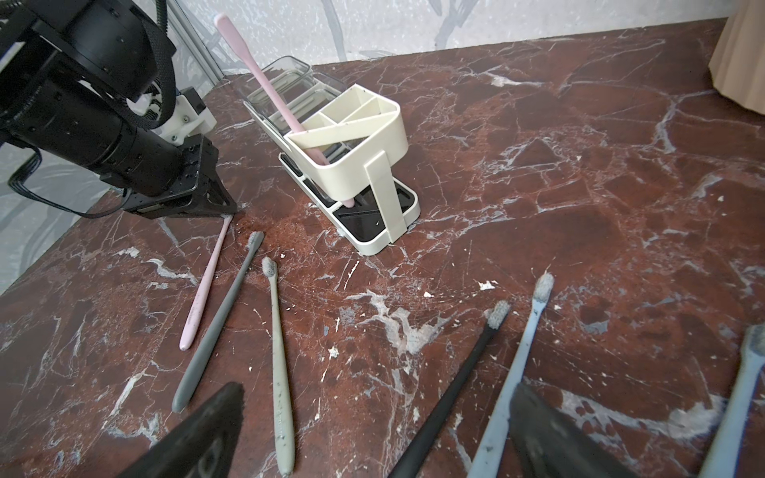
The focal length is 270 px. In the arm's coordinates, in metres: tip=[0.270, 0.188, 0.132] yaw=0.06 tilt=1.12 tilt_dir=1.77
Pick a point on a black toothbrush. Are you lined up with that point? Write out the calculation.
Black toothbrush: pixel (415, 453)
Where the gripper would land if lowered straight down: (422, 424)
Gap right in the picture: about -0.006 m
Gap up in the picture: about -0.016 m
Picture right, in the arm's axes = (cos(yaw), sin(yaw)) = (cos(0.06), sin(0.06)) = (0.998, 0.060)
Picture up, in the arm's axes = (-sin(yaw), cos(yaw)) = (-0.060, 0.998)
Move = gap right * picture right + gap up * picture up = -0.006 * (0.998, 0.060) + (-0.016) * (-0.060, 0.998) = (-0.005, -0.016) m
Target = tip + move = (0.270, 0.188) + (-0.005, -0.016) = (0.265, 0.172) m
Length of the move = sqrt((-0.005)^2 + (-0.016)^2) = 0.017 m
Lined up (within 0.02 m)? 0.017 < 0.02, so yes
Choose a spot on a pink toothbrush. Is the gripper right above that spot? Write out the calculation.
Pink toothbrush: pixel (200, 299)
Where the gripper would land if lowered straight down: (422, 424)
Gap right in the picture: about -0.238 m
Gap up in the picture: about 0.112 m
Picture right, in the arm's axes = (cos(yaw), sin(yaw)) = (cos(0.06), sin(0.06)) = (0.998, 0.060)
Picture up, in the arm's axes = (-sin(yaw), cos(yaw)) = (-0.060, 0.998)
Move = gap right * picture right + gap up * picture up = -0.238 * (0.998, 0.060) + 0.112 * (-0.060, 0.998) = (-0.244, 0.097) m
Target = tip + move = (0.270, 0.188) + (-0.244, 0.097) = (0.026, 0.285) m
Length of the move = sqrt((-0.244)^2 + 0.097^2) = 0.263 m
Lined up (within 0.02 m)? 0.263 >= 0.02, so no
